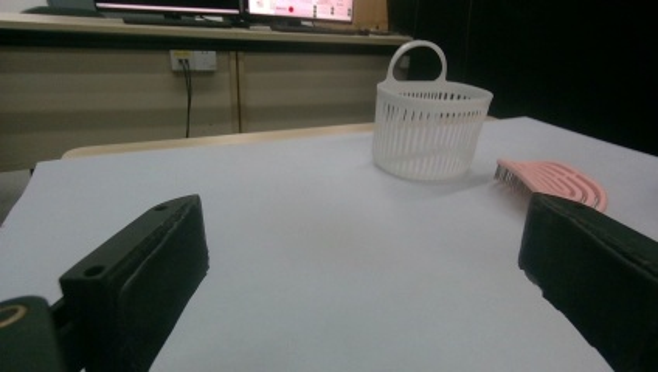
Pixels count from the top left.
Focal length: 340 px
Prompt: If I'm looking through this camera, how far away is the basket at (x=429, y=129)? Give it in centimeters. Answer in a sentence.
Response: It's roughly 35.4 centimeters from the lens.

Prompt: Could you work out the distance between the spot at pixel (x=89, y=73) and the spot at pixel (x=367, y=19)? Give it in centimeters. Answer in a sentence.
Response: That's roughly 135.5 centimeters.

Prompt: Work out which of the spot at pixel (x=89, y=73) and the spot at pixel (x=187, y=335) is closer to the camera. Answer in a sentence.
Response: Pretty sure it's the spot at pixel (x=187, y=335).

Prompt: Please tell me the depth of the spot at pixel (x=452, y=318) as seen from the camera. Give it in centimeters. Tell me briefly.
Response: Close to 21.2 centimeters.

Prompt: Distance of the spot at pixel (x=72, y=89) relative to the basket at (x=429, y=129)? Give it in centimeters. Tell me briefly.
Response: Around 136.0 centimeters, point to point.

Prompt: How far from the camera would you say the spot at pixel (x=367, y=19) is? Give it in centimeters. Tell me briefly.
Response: Looks like 185.1 centimeters.

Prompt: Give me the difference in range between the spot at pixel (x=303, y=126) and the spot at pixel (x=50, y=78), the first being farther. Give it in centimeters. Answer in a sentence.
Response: It's 49.4 centimeters farther away.

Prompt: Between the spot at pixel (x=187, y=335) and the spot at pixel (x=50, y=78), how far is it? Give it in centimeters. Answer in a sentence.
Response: They're about 139.1 centimeters apart.

